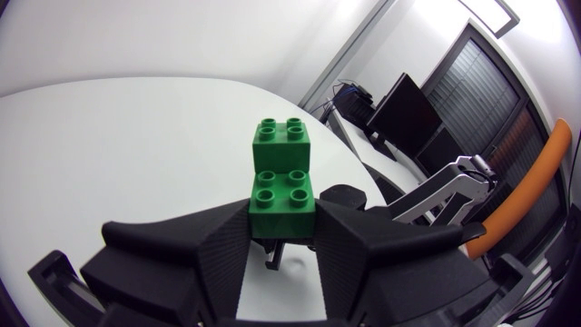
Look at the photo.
Q1. Distance of the green brick near (281, 143) from the lens in inches? Round it. Digits only.
A1. 4

Q2. Determine whether the green brick near (281, 143) is wider than 2 in.
A2. no

